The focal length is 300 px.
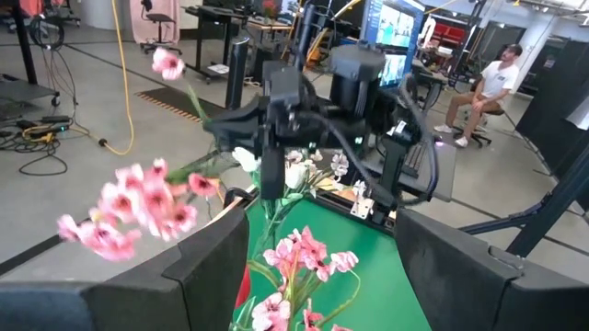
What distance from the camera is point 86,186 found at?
6.525 feet

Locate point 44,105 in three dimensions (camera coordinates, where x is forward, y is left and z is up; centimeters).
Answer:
(271.4, 232.5, 57.8)

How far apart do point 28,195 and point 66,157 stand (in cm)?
44.3

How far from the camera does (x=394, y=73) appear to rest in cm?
134.9

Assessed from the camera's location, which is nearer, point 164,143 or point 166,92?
point 164,143

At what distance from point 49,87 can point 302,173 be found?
3.425 metres

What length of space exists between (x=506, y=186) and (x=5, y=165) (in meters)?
4.434

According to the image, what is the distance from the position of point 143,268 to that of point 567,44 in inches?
232.08

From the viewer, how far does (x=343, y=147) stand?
0.371 metres

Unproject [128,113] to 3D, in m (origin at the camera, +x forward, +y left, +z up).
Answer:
(2.936, 1.674, 0.541)

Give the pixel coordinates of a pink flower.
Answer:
(129, 207)

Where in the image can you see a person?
(487, 83)

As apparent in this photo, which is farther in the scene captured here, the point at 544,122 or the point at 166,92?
the point at 544,122

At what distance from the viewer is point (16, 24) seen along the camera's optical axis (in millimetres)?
2458

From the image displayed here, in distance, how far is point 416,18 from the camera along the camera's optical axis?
4.486ft

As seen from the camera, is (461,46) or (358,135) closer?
(358,135)

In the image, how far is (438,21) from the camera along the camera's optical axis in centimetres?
442.6

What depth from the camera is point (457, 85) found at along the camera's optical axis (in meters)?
4.551

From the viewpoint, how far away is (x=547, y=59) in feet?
14.468
